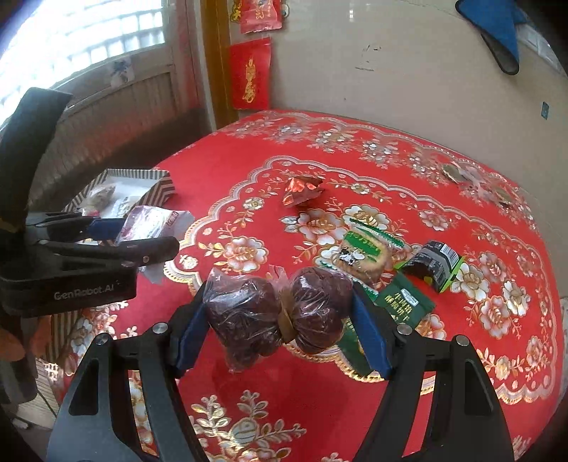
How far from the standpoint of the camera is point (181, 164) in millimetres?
380

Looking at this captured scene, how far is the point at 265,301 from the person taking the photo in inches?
3.65

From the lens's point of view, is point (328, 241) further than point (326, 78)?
No

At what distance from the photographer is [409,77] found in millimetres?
379

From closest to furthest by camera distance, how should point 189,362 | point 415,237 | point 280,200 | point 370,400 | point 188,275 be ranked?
point 189,362, point 370,400, point 188,275, point 415,237, point 280,200

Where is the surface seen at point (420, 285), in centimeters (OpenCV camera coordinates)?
(14.0, 5.4, 18.4)

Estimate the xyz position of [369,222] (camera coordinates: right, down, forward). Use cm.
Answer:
(10.6, -1.2, 25.0)

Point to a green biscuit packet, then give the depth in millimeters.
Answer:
(361, 256), 188 millimeters

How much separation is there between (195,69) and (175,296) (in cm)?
71.8

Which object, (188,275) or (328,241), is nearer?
(188,275)

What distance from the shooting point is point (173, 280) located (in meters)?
0.202

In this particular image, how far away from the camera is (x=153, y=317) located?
17.2 centimetres

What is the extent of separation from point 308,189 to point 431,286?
17.3cm

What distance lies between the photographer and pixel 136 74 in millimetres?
380

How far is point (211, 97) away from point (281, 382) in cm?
78.9

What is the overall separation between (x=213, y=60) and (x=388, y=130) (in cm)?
59.5

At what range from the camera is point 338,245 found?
0.227 m

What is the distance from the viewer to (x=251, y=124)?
0.514 meters
